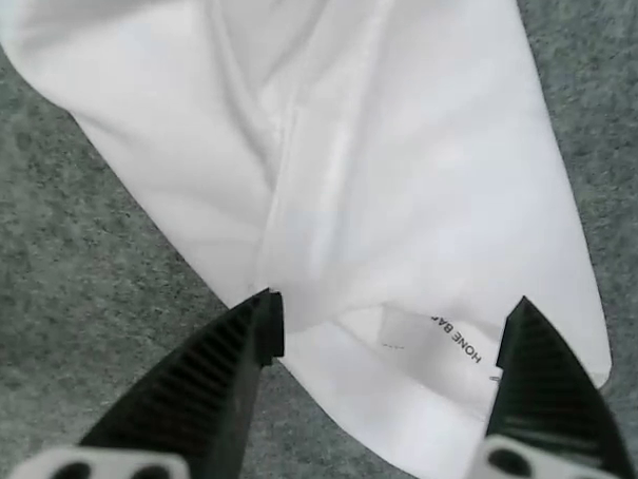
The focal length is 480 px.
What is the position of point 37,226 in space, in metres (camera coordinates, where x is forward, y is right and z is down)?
(0.167, -0.098, -0.005)

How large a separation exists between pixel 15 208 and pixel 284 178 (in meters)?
0.095

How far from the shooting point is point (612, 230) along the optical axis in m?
0.165

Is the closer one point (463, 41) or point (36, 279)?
point (463, 41)

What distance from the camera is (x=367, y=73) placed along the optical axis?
0.139 m

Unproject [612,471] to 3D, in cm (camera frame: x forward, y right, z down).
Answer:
(7.2, 4.4, 3.5)

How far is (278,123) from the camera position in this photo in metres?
0.147

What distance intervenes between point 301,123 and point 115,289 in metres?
0.094

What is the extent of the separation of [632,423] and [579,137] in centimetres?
13.3

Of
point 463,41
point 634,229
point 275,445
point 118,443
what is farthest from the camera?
point 275,445

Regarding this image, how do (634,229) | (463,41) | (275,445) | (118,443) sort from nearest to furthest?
(118,443), (463,41), (634,229), (275,445)

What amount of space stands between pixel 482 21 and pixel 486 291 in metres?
0.086

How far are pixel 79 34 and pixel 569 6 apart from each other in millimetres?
137

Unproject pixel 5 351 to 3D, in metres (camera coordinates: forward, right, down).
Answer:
(0.192, -0.126, 0.045)

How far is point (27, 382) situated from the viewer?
199mm

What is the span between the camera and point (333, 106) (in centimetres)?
14.3

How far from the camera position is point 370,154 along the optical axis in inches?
5.91

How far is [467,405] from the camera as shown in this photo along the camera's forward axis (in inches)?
7.37

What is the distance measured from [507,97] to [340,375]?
111 millimetres

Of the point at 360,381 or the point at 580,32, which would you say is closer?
the point at 580,32

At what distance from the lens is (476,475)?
72 mm

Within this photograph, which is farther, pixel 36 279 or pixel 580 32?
pixel 36 279

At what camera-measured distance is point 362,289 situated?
16.3 cm
